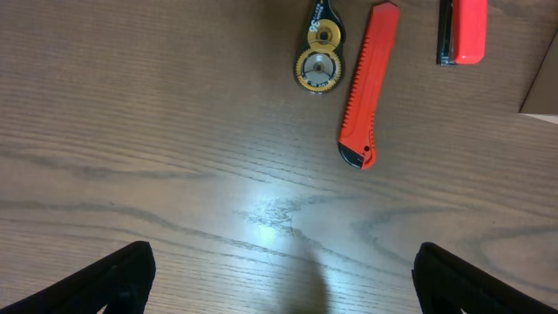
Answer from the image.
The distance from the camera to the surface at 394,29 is 0.25 meters.
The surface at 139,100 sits 0.28 meters from the camera.
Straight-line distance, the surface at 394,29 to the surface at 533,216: 0.23 meters.
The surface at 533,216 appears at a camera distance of 0.28 meters.
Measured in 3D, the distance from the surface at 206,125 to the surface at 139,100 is 0.07 meters.
